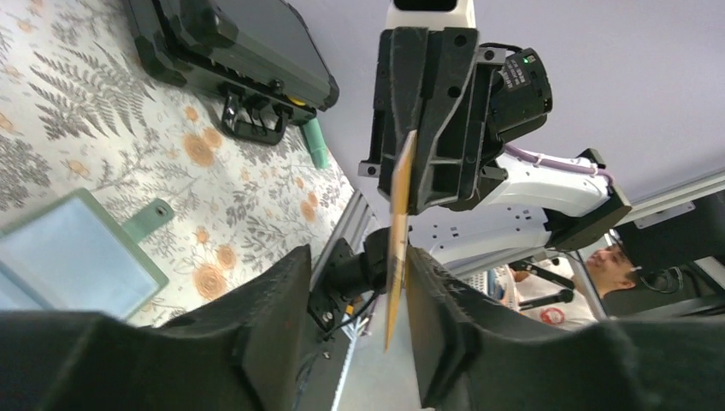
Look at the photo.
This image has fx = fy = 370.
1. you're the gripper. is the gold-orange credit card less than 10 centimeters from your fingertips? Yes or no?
Yes.
